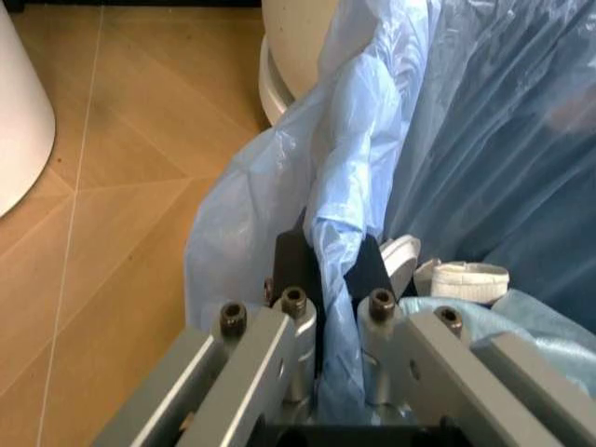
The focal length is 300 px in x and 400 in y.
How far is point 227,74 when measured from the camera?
0.702 m

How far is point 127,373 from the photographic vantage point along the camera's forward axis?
414 mm

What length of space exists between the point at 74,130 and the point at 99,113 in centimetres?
5.2

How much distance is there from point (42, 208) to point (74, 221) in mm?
55

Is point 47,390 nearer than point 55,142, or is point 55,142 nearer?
point 47,390

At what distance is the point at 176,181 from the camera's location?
1.831 ft

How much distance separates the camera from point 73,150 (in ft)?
1.808

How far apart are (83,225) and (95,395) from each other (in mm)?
210

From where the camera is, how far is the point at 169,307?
459 mm

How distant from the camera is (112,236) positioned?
1.619 ft

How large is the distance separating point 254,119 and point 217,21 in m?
0.277

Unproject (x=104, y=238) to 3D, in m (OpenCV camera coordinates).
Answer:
(-0.311, 0.016, 0.489)

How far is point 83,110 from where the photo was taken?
0.594 m

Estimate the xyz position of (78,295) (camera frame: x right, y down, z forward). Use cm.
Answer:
(-32.3, 7.8, 44.7)

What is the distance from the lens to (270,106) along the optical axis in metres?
0.575

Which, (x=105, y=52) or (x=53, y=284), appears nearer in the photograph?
(x=53, y=284)

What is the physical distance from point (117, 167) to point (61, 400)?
0.298 m

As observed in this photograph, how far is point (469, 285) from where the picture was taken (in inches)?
8.07

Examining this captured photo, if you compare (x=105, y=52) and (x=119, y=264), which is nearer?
(x=119, y=264)

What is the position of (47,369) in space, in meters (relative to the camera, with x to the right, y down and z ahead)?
(-0.331, 0.143, 0.401)

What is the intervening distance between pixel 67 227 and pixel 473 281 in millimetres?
566
